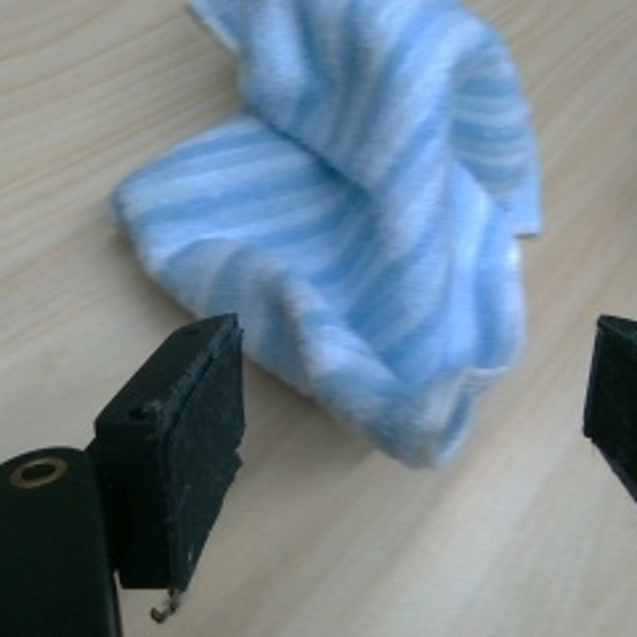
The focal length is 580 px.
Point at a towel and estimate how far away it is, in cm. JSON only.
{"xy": [325, 218], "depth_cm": 20.5}
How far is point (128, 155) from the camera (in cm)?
22.1
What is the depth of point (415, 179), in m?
0.17
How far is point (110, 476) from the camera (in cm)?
6.9
